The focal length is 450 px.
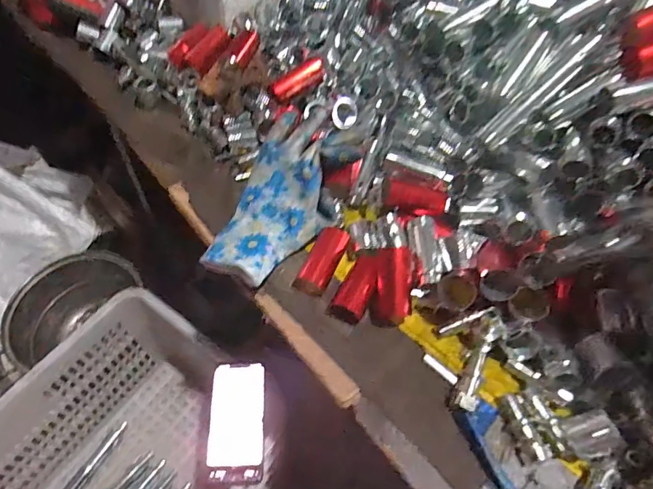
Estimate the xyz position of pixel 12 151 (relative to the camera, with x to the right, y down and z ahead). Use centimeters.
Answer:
(-77.4, -23.0, 107.0)

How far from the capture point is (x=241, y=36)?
1.807ft

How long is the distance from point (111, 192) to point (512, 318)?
2.958 feet

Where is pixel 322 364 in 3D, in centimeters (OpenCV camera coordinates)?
(-0.4, 10.4, 39.1)

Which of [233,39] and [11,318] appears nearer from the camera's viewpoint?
[233,39]

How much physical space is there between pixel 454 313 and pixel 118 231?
0.876m

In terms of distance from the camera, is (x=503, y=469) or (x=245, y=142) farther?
(x=245, y=142)

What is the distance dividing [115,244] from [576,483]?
988mm

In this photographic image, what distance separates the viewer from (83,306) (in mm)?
1021

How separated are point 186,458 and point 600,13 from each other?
0.927 metres

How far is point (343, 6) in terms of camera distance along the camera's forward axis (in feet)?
1.807

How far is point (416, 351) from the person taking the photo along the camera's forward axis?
40.0 centimetres

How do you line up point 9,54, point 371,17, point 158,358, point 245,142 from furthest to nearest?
point 9,54 > point 158,358 > point 371,17 > point 245,142

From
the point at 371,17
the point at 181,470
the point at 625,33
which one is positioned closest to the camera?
the point at 625,33

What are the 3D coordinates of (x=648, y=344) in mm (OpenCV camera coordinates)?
(247, 77, 361)

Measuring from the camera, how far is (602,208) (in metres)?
0.415

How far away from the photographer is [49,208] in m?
0.933

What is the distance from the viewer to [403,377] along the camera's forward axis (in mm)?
390

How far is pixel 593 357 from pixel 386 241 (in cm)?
19.1

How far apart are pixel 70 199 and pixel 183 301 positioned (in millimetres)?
438

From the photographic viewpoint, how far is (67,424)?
782 mm

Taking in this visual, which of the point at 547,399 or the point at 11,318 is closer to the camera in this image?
the point at 547,399

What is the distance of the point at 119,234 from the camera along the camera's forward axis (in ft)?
3.412
